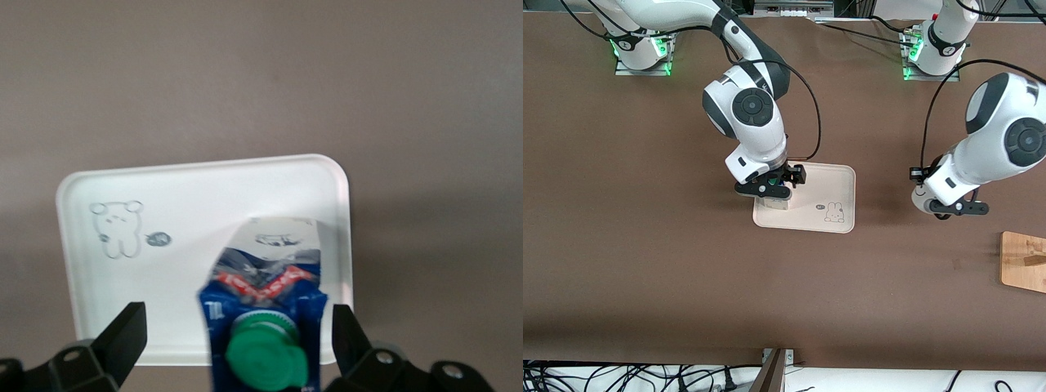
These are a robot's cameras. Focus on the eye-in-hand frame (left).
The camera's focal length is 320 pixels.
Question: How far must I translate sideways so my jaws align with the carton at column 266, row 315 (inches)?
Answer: That's 0.5 inches to the right.

